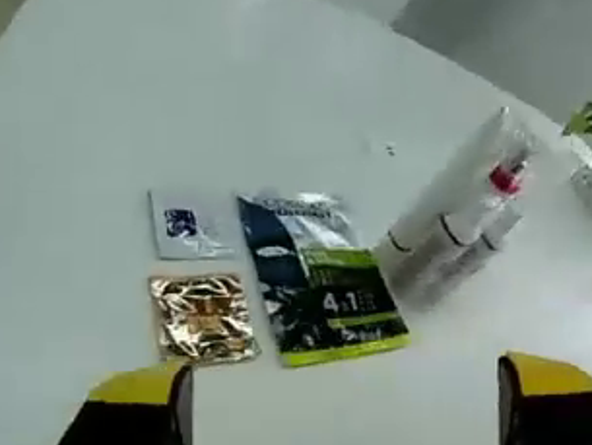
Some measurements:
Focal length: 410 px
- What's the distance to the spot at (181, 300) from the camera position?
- 258 mm
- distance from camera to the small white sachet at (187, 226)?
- 298 mm
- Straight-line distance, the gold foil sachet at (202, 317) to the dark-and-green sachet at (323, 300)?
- 95 mm
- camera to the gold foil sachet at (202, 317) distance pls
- 257 mm
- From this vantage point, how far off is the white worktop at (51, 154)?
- 275 mm
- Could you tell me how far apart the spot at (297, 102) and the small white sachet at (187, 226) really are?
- 261 mm
